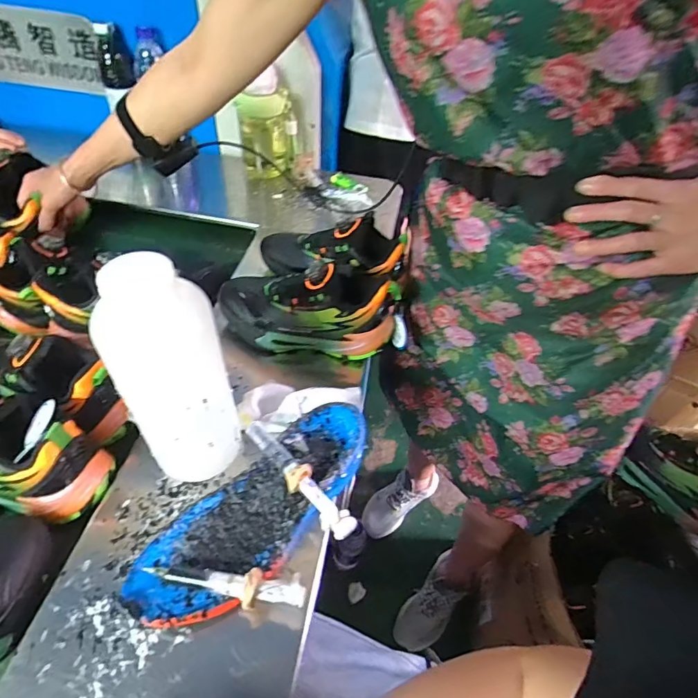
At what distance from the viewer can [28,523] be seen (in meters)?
0.44

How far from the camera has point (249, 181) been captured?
958mm

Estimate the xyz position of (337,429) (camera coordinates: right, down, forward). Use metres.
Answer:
(-0.013, 0.091, 0.513)

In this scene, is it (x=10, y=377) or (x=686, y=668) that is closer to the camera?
(x=686, y=668)

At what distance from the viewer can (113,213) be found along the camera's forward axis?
898mm

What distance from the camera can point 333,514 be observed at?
428mm

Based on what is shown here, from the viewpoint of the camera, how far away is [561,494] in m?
0.71

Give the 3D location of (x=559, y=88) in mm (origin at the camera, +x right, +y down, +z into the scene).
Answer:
(156, -193, 338)

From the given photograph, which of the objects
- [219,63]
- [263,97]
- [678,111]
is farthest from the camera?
[263,97]

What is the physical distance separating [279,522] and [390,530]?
0.81 metres

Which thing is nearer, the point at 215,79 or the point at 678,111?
the point at 678,111

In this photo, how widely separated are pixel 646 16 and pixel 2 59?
1151 mm

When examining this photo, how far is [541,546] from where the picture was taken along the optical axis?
712 millimetres

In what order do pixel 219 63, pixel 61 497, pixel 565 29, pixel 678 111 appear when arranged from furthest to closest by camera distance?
pixel 219 63, pixel 61 497, pixel 678 111, pixel 565 29

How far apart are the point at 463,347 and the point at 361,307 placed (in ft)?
0.60

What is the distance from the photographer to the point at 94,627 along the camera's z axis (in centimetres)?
40.0

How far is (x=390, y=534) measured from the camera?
1181mm

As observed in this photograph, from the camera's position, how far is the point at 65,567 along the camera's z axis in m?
0.43

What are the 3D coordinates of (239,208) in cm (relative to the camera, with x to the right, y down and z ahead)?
(-24.6, -31.5, 102.4)

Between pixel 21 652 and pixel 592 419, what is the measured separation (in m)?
0.63

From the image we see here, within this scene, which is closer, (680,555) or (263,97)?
(680,555)

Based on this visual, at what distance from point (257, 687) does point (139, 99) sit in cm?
65.4

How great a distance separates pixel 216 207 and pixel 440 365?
683 millimetres
